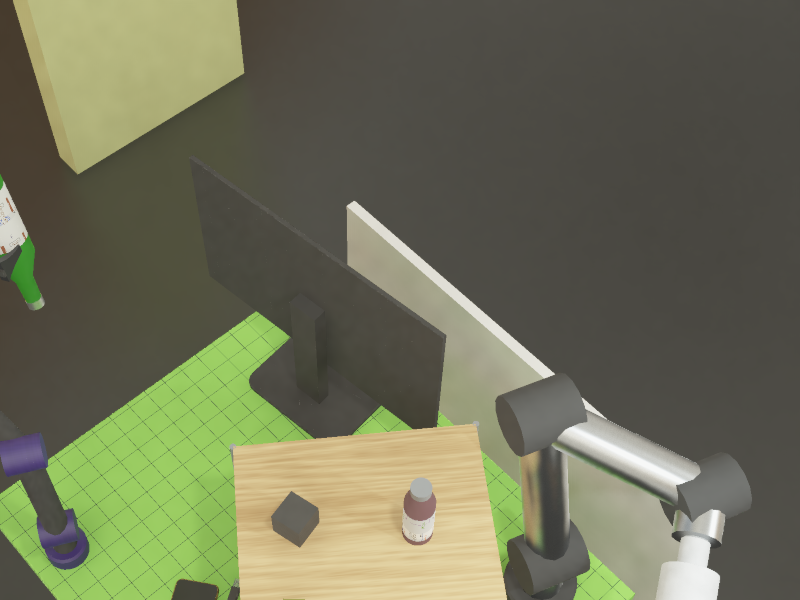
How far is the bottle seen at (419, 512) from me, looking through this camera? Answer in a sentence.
The distance from the camera to the bottle seen at (419, 512) is 1.68 m.
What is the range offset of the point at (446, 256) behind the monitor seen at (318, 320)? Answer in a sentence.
The distance from the camera to the point at (446, 256) minus the distance to the monitor seen at (318, 320) comes out to 1.50 m.
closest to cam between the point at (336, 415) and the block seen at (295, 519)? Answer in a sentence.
Of the point at (336, 415) and the block seen at (295, 519), the one in front from the camera's view is the block seen at (295, 519).
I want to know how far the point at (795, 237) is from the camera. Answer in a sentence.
Relative to the camera, the point at (795, 237) sits at a depth of 3.58 m.
